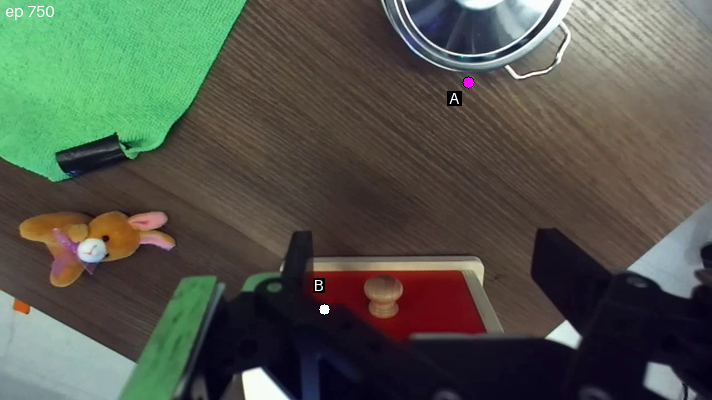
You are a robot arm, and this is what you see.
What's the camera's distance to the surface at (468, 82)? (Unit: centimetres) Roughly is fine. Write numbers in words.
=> twenty-six centimetres
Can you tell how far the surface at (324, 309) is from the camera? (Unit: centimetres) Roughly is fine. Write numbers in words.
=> ten centimetres
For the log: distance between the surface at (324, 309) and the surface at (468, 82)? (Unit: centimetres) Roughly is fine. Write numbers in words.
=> twenty-one centimetres
